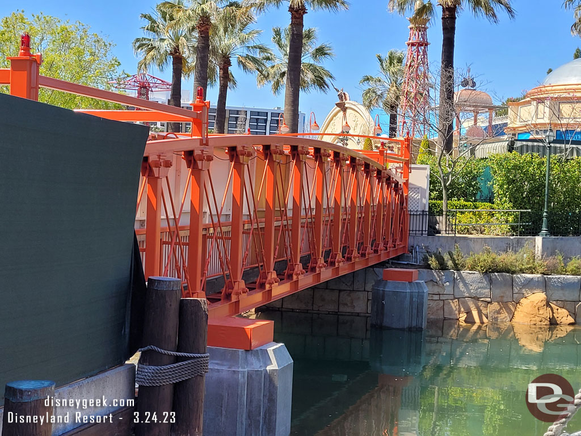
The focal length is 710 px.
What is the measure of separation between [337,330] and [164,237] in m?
11.7

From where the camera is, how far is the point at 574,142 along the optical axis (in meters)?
38.0

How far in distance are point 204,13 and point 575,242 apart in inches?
680

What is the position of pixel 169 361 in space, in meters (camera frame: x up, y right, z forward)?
(-1.17, -0.98, 5.83)

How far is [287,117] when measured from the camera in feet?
84.6

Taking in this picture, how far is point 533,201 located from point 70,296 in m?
23.6

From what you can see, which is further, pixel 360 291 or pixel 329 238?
pixel 360 291

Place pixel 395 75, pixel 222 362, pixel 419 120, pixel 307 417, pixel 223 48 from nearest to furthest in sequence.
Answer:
pixel 222 362
pixel 307 417
pixel 419 120
pixel 223 48
pixel 395 75

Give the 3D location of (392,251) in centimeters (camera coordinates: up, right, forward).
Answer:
(-101, 304, 2136)

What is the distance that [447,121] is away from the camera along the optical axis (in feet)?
97.0

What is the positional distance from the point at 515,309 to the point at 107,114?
1670 centimetres

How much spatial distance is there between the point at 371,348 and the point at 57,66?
1789 centimetres

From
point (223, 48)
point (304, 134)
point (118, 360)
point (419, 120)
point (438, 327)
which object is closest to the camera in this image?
point (118, 360)

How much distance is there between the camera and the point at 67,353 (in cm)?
533

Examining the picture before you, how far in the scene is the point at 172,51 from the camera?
114 ft

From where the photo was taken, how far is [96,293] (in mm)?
5609

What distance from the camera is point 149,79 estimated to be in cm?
5434

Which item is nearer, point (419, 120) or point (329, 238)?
point (329, 238)

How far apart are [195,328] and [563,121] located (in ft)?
139

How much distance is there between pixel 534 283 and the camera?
21.8 m

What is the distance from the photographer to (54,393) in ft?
14.0

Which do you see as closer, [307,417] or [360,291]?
[307,417]

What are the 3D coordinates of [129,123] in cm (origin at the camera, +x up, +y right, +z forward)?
(78, -132, 588)
